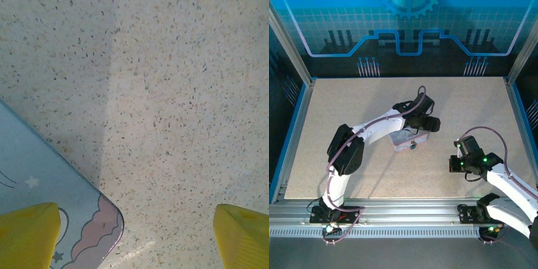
What's the z-distance of the surface at x=90, y=197 from the camera? (Unit: mm) Answer: Roughly 119 mm.
What's the depth of the surface at x=125, y=159 in this frame? (Unit: mm) Answer: Roughly 205 mm.
which is deeper the tin at x=10, y=168 or the surface at x=170, y=116 Answer: The surface at x=170, y=116.
Depth to the surface at x=111, y=118, please. (Unit: mm) Answer: Roughly 202 mm.
What's the depth of the surface at x=148, y=138 in this frame? (Unit: mm) Answer: Roughly 213 mm.
i need the depth for the surface at x=111, y=98
(Unit: mm) Answer: Roughly 203 mm.
So how far away from us is the surface at x=51, y=178 in this picture? (Unit: mm) Answer: Roughly 113 mm.
Estimate the true distance between the surface at x=125, y=159 and the tin at x=10, y=168. (Unit: mm) Answer: Roughly 112 mm.
